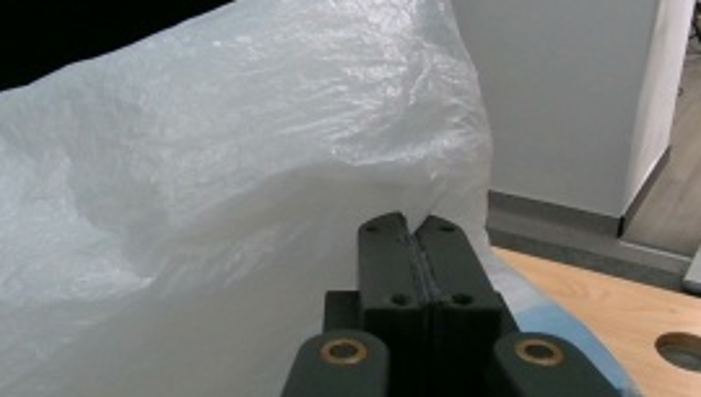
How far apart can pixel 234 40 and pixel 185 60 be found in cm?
1.5

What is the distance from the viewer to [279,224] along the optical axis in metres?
0.13

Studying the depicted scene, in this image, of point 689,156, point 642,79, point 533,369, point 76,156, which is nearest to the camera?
point 533,369

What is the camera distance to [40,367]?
0.13 meters

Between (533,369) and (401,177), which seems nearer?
(533,369)

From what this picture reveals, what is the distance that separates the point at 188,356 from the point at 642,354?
1.394ft

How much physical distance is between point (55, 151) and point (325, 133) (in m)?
0.09

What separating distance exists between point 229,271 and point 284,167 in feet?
0.09

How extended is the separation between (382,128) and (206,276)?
5.3 cm

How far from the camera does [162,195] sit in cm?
13.6

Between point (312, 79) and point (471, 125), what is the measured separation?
0.138 ft

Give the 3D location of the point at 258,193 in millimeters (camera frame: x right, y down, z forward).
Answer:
(-21, -1, 127)

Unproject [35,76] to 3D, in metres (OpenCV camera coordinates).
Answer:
(-0.655, -0.253, 1.189)

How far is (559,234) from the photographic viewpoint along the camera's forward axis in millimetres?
1852

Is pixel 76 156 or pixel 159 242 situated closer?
pixel 159 242

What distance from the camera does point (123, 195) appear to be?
0.472 feet

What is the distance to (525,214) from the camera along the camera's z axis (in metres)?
1.98

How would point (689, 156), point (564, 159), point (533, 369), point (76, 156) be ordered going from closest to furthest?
point (533, 369) → point (76, 156) → point (564, 159) → point (689, 156)

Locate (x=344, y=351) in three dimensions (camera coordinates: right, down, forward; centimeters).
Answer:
(-0.1, 2.0, 7.2)

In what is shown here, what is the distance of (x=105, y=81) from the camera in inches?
6.51

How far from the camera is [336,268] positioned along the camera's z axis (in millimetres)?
135

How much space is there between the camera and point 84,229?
0.14 metres

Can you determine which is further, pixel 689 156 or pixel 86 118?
pixel 689 156
